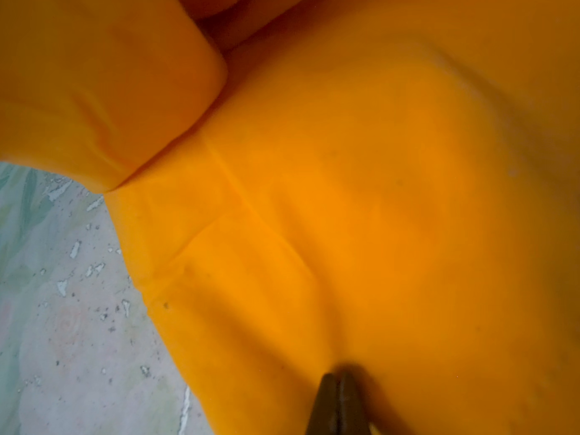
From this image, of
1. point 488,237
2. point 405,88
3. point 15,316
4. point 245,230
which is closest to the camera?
point 488,237

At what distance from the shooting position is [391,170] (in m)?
0.092

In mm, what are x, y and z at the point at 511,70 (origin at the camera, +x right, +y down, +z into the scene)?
(72, -45, 83)

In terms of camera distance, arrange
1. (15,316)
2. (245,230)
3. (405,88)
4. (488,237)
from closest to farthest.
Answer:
1. (488,237)
2. (405,88)
3. (245,230)
4. (15,316)

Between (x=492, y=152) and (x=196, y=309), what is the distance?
0.408ft

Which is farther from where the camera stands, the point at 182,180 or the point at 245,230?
the point at 182,180

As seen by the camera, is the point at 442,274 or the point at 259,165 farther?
the point at 259,165

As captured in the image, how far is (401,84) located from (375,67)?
1.4 centimetres

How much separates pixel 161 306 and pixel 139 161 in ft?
0.225

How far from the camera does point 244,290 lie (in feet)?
0.382

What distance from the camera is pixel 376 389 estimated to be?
3.34 inches

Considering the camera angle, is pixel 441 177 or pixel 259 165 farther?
pixel 259 165

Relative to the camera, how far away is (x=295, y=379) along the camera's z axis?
3.91 inches

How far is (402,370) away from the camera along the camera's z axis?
3.21 inches

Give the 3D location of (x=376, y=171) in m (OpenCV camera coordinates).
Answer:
(0.030, -0.015, 0.095)

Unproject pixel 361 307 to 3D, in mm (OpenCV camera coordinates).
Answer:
(24, 28, 91)

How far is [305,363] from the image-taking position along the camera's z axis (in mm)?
98

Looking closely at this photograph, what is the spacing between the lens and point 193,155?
149 millimetres

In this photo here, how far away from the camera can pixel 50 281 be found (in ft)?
0.758

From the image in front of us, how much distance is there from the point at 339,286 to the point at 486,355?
0.046 m

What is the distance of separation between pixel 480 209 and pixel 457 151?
0.018 meters

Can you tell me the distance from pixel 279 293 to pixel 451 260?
0.060 meters

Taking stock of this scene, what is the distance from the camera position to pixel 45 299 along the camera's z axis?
23.0 centimetres
